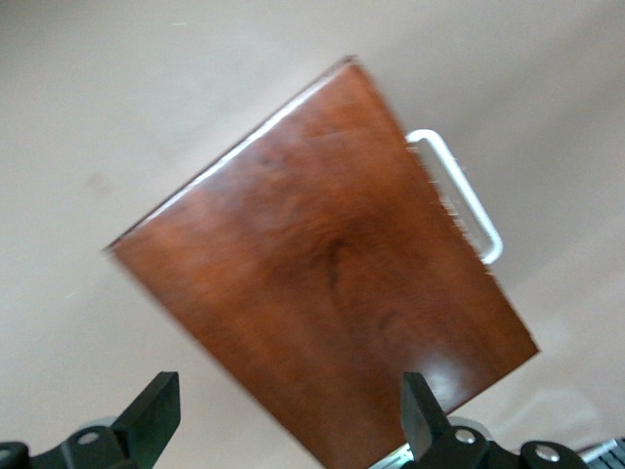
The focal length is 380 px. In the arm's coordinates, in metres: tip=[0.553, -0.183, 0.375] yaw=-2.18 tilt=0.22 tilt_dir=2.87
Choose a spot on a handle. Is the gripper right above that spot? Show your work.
Handle: pixel (470, 205)
Where the gripper would land: (288, 252)
Gap right in the image: about 0.192 m
Gap up in the image: about 0.020 m
Image right, in the arm's axes = (cos(yaw), sin(yaw)) = (cos(-2.18), sin(-2.18)) = (-0.572, -0.820)
Image up, in the arm's axes = (-sin(yaw), cos(yaw)) = (0.820, -0.572)
Move = gap right * image right + gap up * image up = 0.192 * (-0.572, -0.820) + 0.020 * (0.820, -0.572) = (-0.093, -0.169) m
Goal = tip + move = (0.553, -0.183) + (-0.093, -0.169) = (0.460, -0.352) m
Length of the move = sqrt((-0.093)^2 + (-0.169)^2) = 0.193 m
Lined up (within 0.02 m)? 0.193 >= 0.02, so no
